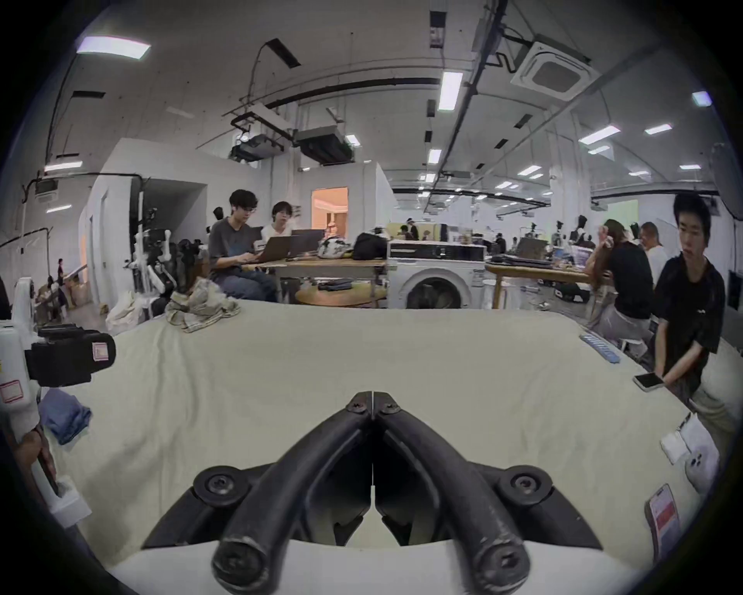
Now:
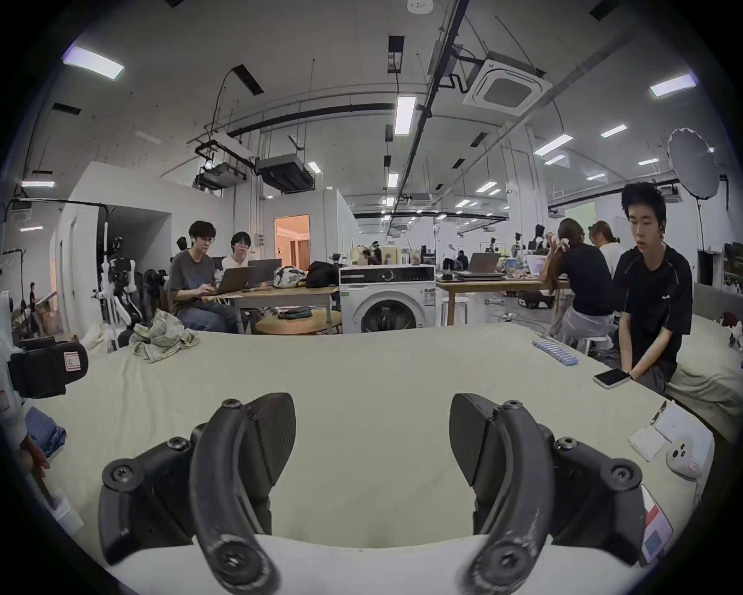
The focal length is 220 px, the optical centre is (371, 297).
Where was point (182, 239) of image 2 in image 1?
[219, 209]
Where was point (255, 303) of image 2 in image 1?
[296, 272]
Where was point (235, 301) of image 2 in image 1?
[276, 270]
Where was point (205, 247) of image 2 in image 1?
[245, 217]
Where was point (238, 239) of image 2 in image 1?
[280, 208]
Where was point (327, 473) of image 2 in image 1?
hidden
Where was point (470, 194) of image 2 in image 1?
[512, 176]
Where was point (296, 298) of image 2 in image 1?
[340, 270]
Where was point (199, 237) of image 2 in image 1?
[240, 206]
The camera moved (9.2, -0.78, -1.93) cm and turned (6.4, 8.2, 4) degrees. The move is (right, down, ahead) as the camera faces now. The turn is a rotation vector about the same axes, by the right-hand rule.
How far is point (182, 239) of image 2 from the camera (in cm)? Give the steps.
In image 1: (219, 209)
Lens distortion: too large to triangulate
Estimated depth ≈ 265.4 cm
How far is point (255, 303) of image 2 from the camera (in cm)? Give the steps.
In image 1: (296, 272)
Lens distortion: too large to triangulate
Estimated depth ≈ 145.2 cm
